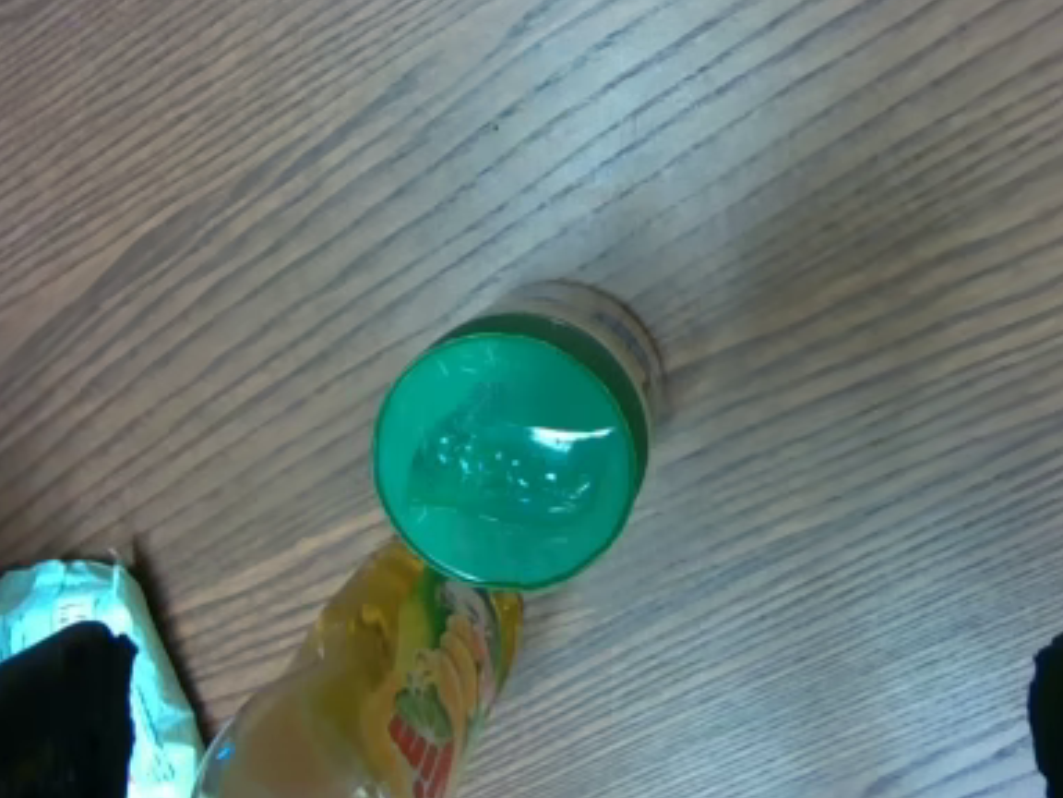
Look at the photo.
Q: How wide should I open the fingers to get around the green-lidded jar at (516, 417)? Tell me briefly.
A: Just about 2.5 inches.
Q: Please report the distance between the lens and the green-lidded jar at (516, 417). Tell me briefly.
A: Around 8.2 inches.
